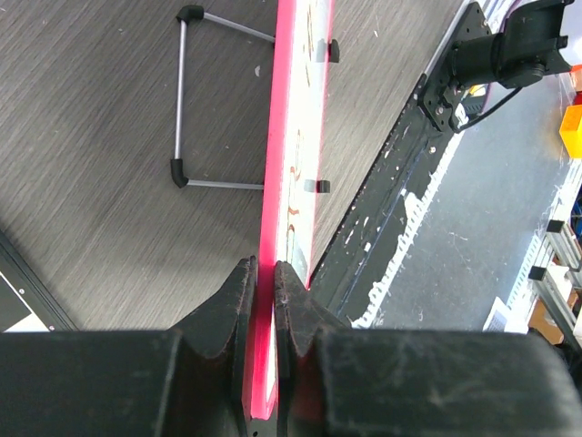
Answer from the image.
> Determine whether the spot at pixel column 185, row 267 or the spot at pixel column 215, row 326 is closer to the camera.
The spot at pixel column 215, row 326.
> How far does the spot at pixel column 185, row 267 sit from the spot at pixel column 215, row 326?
28.9 cm.
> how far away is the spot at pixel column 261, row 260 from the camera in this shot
13.7 cm.
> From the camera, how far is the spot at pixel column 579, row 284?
95.9 cm.
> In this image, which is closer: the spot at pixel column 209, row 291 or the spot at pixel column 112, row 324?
The spot at pixel column 112, row 324.
